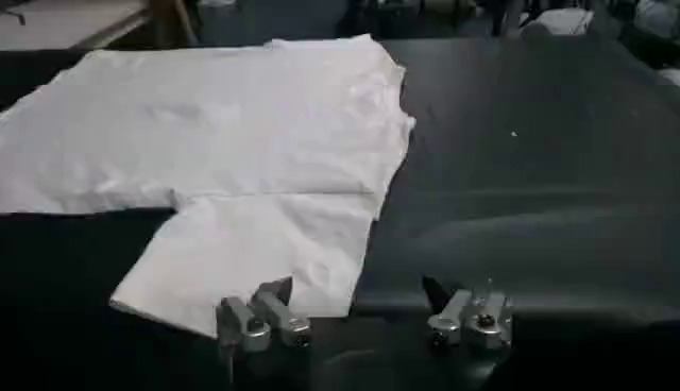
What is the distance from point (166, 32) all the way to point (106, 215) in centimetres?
115.1

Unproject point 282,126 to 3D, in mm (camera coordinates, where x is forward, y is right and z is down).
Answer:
(460, -80, -97)

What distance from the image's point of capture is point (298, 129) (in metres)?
0.453

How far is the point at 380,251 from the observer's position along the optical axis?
309mm

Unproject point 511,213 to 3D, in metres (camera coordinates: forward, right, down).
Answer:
(0.338, 0.166, 0.013)

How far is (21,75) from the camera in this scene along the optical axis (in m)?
0.694

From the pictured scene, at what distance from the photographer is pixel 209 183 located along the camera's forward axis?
1.245ft

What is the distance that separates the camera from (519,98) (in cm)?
50.9

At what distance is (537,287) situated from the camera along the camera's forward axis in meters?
0.275

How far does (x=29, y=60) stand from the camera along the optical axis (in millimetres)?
743

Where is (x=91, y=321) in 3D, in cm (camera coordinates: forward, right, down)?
(27.6, -20.2, 9.7)

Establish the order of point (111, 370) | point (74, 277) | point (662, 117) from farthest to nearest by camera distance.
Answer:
point (662, 117), point (74, 277), point (111, 370)

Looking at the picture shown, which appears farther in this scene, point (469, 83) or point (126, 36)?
point (126, 36)

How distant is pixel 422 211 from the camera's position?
1.137 feet

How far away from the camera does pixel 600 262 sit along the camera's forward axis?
0.941 feet

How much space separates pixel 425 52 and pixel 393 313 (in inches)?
21.88

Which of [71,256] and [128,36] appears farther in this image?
[128,36]

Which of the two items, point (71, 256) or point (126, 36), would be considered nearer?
point (71, 256)

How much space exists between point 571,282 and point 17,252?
0.507 meters

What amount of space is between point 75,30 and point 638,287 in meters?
1.354

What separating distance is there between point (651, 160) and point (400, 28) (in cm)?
140.0

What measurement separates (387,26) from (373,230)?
4.602 feet

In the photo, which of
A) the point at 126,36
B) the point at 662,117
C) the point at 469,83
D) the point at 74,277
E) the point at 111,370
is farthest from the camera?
the point at 126,36
